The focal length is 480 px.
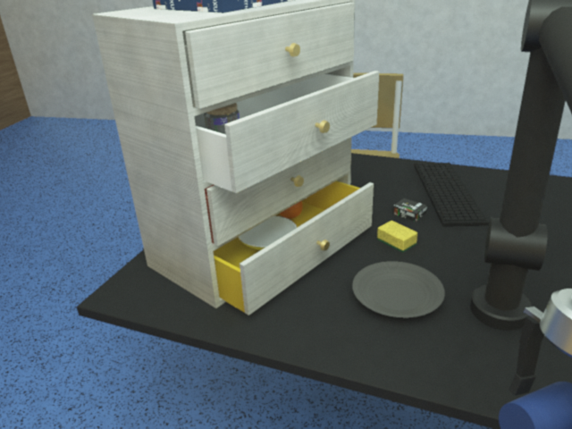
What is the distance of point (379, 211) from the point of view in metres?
1.485

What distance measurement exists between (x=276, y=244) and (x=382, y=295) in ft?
0.922

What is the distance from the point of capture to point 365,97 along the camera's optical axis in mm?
1159

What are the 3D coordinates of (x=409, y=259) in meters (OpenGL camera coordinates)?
(0.322, -0.117, -1.254)

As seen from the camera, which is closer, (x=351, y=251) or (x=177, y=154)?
(x=177, y=154)

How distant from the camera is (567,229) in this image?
4.424 feet

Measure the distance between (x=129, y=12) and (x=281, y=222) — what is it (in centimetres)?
65.2

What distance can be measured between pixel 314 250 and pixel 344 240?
0.437 feet

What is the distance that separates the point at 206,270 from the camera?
1.081 m

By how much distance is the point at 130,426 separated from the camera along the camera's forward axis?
1642 mm

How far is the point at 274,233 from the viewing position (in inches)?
53.46

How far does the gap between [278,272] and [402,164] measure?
34.32 inches

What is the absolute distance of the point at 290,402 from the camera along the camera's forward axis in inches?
66.72

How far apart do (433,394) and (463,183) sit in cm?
89.5

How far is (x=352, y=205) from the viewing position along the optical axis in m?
1.268

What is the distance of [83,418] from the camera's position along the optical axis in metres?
1.680

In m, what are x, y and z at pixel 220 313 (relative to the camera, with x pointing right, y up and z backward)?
(-0.149, -0.224, -1.104)

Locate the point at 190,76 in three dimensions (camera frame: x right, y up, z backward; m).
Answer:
(-0.172, 0.250, -0.881)

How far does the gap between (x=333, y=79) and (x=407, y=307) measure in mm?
605

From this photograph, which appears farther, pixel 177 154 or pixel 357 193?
pixel 357 193
